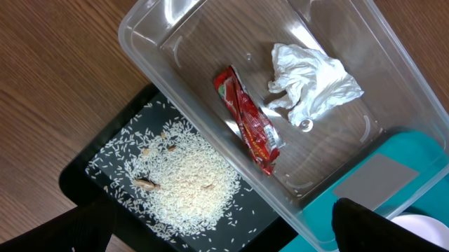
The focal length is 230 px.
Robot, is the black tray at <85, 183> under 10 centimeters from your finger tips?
no
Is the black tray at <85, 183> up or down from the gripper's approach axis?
down
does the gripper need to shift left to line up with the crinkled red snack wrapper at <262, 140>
no
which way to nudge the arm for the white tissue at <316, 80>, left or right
right
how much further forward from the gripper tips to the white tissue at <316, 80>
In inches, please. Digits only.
6.8
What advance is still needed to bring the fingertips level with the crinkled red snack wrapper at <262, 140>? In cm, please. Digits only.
18.3
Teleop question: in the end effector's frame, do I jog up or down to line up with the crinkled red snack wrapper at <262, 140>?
down
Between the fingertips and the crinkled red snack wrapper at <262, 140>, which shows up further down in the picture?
the fingertips
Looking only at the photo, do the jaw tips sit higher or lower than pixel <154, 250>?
higher
